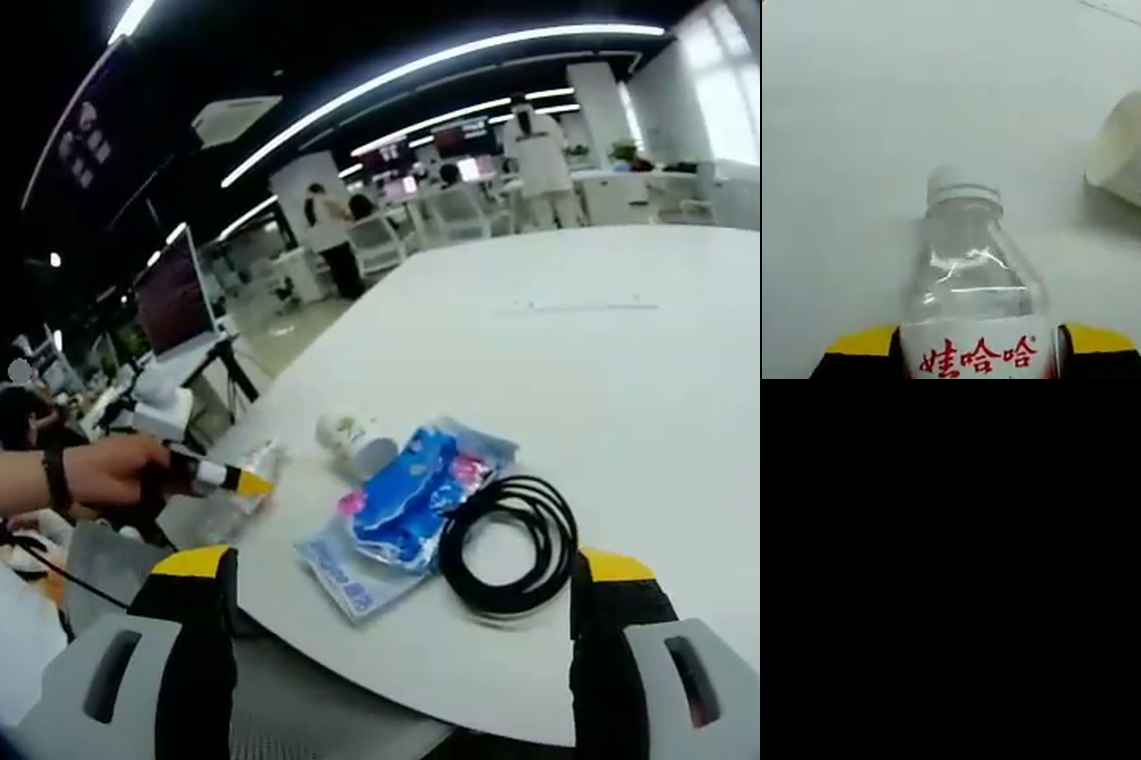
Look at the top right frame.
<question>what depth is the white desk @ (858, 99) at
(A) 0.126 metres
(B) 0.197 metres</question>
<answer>(B)</answer>
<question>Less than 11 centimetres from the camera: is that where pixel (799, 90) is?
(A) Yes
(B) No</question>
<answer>(B)</answer>
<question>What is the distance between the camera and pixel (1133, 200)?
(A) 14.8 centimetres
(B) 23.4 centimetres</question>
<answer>(A)</answer>
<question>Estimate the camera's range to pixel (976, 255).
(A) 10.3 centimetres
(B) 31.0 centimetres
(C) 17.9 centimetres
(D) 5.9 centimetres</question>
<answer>(A)</answer>
